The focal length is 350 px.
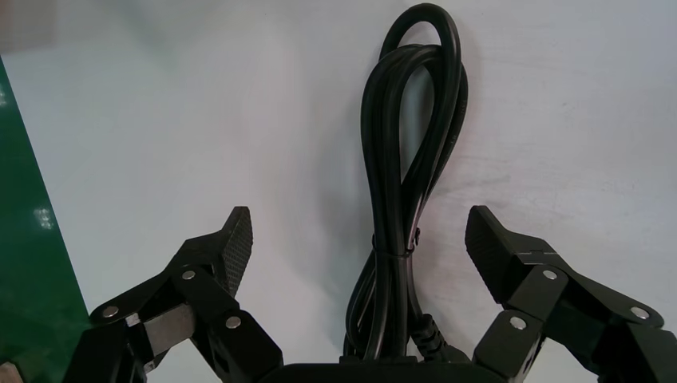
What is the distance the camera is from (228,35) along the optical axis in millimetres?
181

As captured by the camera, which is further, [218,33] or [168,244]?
[168,244]

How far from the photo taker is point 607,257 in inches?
6.21

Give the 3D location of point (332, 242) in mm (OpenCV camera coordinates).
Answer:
(-4, 28, 205)

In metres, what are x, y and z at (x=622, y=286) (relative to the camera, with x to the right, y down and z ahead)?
(0.131, 0.042, 0.160)

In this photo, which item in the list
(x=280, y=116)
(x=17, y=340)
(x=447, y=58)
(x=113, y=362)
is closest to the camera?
(x=113, y=362)

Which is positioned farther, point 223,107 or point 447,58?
point 223,107

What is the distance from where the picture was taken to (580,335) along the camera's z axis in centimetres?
10.0

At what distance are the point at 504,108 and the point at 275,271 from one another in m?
0.163

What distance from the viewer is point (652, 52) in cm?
12.8

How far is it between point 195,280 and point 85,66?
0.201m

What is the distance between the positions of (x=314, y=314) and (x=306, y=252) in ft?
0.154

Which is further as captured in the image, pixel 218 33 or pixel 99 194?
pixel 99 194

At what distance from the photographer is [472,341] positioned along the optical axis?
197 mm

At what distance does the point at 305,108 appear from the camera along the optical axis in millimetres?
181

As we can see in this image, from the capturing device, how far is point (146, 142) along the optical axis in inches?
8.88

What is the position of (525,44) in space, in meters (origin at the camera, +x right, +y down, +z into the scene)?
(0.076, -0.062, 0.140)

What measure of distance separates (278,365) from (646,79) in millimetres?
163

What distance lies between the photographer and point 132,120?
223 millimetres

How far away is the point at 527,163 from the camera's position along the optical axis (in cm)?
15.5

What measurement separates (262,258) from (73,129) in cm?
16.5

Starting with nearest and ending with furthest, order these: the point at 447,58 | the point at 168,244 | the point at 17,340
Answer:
the point at 447,58
the point at 168,244
the point at 17,340

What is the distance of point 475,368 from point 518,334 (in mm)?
18
